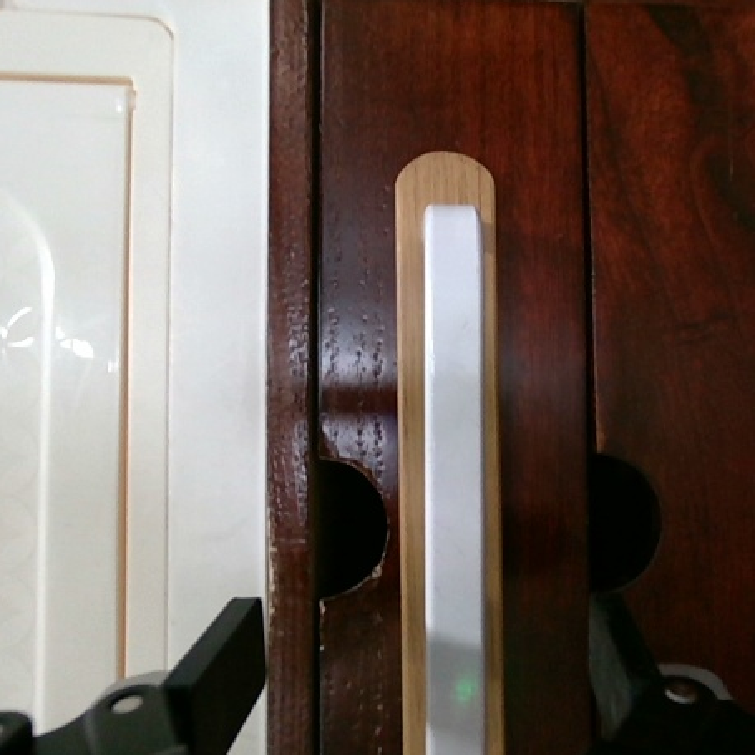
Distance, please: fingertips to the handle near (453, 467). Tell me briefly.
Distance from the fingertips to the handle near (453, 467): 32 mm.
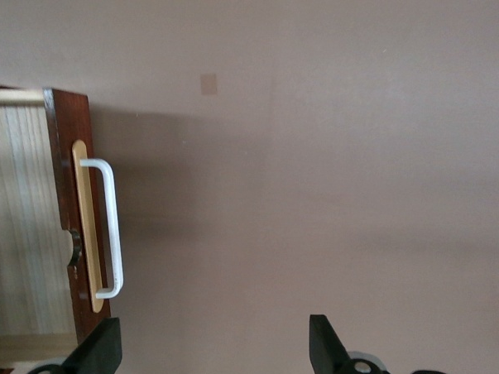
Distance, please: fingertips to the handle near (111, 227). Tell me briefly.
Distance from the fingertips to the handle near (111, 227): 250 mm.
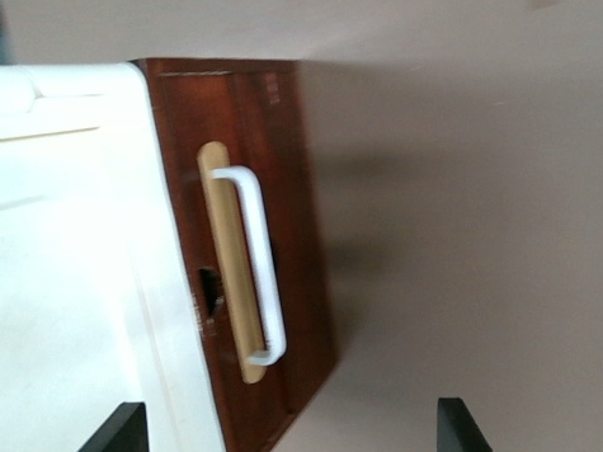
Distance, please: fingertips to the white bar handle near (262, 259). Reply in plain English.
Distance from the fingertips to the white bar handle near (262, 259): 235 mm.
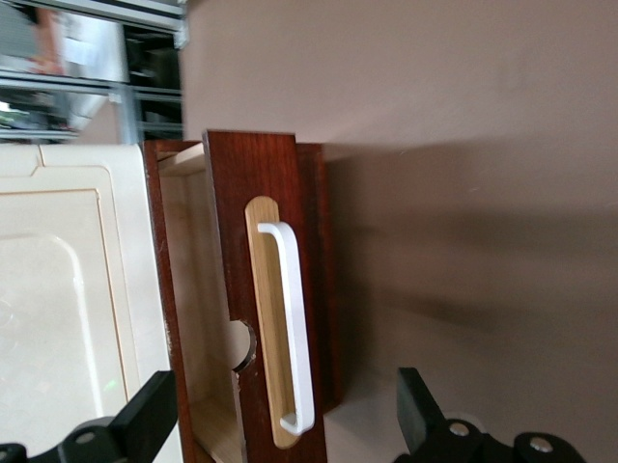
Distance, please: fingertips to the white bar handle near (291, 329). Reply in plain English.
Distance from the fingertips to the white bar handle near (291, 329): 113 mm.
